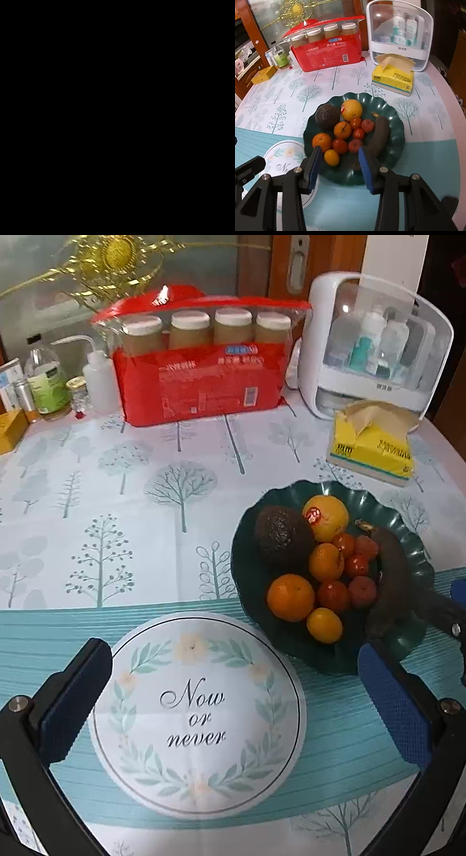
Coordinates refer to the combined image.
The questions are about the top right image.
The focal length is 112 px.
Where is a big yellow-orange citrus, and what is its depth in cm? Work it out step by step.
Location: (352, 109)
Opposite edges: (341, 113), (361, 105)
Span in pixels = sqrt((361 - 341)^2 + (113 - 105)^2) = 22 px
Physical span ≈ 5.2 cm
Distance from the camera = focal length * physical span / span in pixels = 112 * 5.2 / 22 = 26.5 cm
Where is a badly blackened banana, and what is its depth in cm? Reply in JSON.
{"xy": [379, 134], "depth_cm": 21.8}
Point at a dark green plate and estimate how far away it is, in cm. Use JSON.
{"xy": [396, 121], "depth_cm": 23.5}
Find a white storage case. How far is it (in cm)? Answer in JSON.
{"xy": [399, 32], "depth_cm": 28.5}
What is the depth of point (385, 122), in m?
0.232
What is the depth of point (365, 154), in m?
0.099
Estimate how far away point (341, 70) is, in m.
0.424
